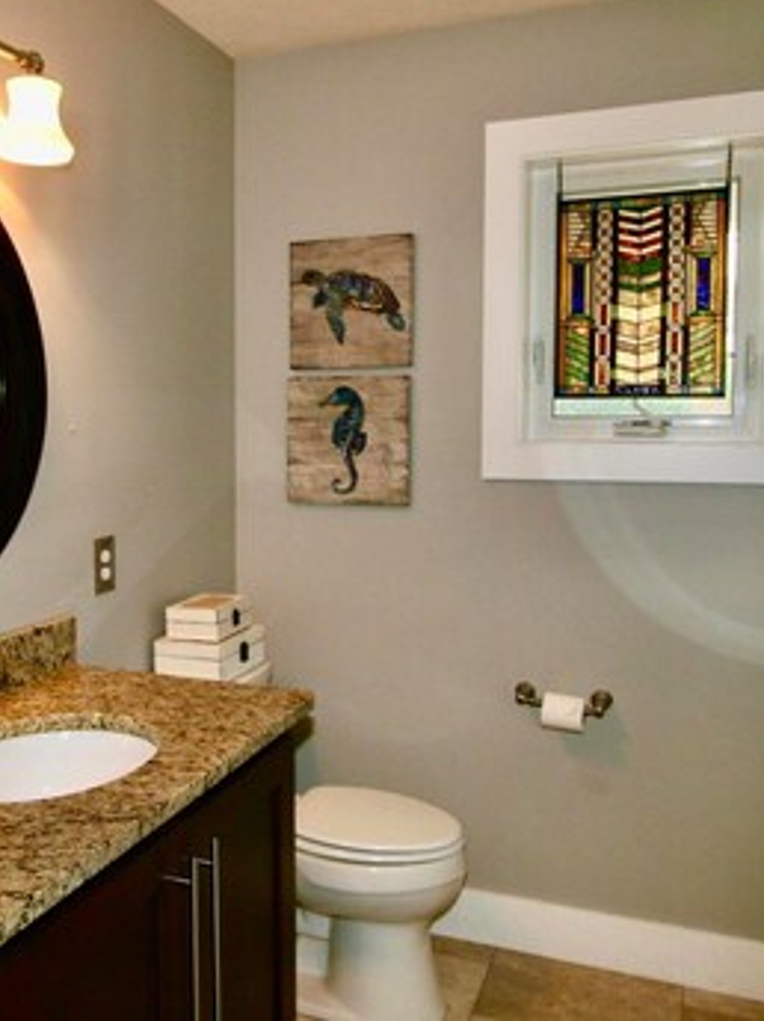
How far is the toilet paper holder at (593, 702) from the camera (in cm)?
233.7
